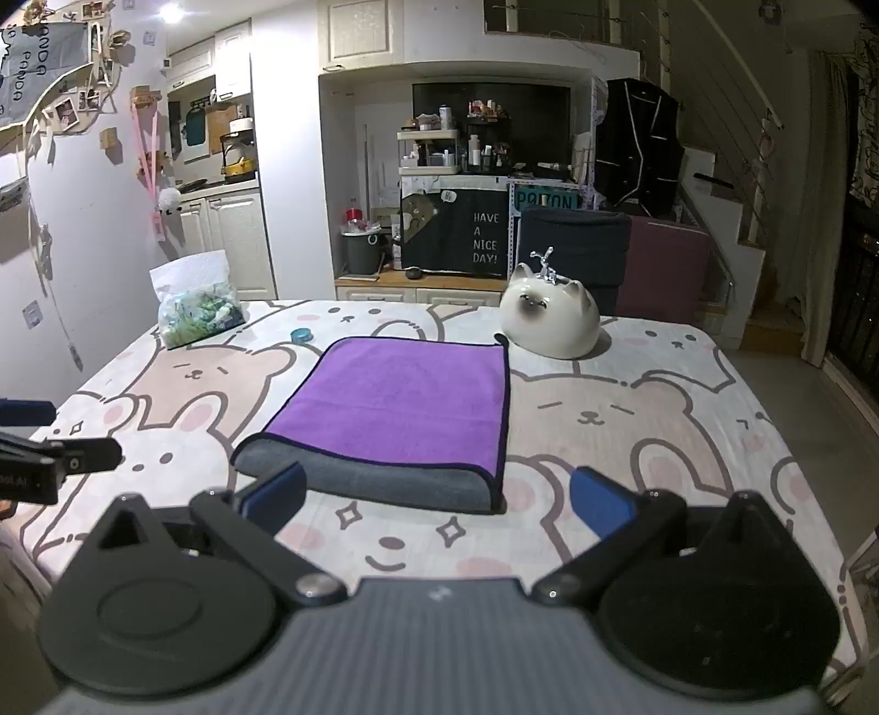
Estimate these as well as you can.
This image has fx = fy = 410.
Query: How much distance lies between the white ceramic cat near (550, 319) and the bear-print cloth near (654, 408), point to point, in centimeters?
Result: Estimated: 20.3 cm.
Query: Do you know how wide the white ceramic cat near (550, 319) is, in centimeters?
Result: roughly 16.5 cm
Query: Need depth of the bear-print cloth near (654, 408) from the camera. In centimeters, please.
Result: It's 51.1 cm away.
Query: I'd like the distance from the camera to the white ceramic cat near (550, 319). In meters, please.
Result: Maybe 0.596 m.
